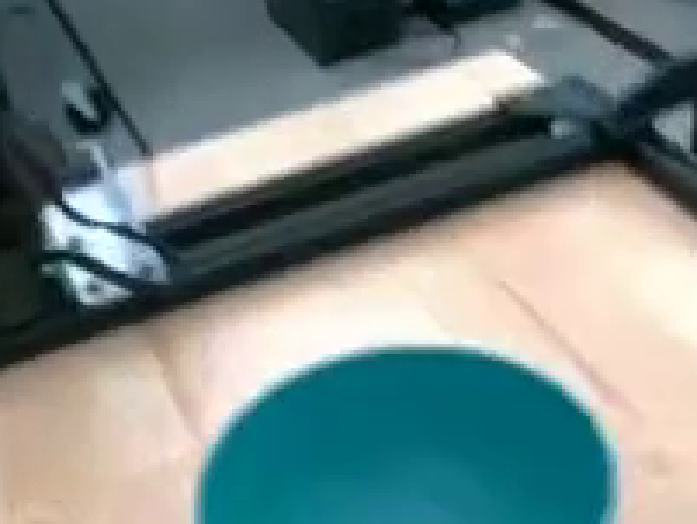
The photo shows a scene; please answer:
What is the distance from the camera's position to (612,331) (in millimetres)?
557

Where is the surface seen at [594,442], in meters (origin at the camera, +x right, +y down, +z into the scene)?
(0.085, 0.063, 0.394)

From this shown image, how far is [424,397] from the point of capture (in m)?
0.451

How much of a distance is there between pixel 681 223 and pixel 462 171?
126 mm

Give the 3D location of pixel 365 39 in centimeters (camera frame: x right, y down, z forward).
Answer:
(3.5, -55.8, 298.9)

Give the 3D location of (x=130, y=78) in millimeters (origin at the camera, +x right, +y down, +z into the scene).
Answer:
(-584, -479, 3023)

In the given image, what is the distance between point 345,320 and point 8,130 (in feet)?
0.634

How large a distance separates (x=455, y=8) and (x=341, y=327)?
2.554 metres

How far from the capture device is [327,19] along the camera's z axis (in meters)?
2.931

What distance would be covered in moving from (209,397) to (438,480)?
148 mm

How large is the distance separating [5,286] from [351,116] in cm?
27.9

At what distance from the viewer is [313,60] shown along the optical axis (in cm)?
298.3

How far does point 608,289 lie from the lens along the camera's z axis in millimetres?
585

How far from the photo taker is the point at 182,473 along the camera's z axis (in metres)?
0.506

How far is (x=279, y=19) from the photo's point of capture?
10.308 ft

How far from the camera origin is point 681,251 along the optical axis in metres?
0.606

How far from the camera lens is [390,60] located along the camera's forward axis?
2942 mm

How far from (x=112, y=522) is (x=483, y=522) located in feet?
0.544
